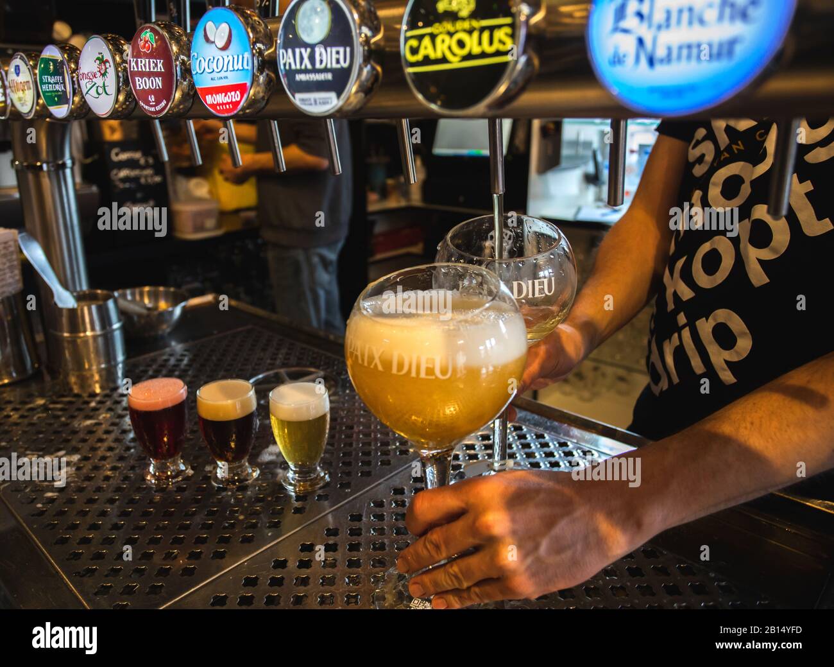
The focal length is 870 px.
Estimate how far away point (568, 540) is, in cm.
41.9
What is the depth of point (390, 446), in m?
0.616
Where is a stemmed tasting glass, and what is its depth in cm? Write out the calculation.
Position in the image: (434, 364)
Endpoints: (397, 605), (450, 264)
Apparent span = sqrt((450 - 397)^2 + (605 - 264)^2) = 345 px
True span ≈ 18.0 cm
Distance = focal length * true span / apparent span = 870 * 18.0 / 345 = 45.4 cm
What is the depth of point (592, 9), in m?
0.323
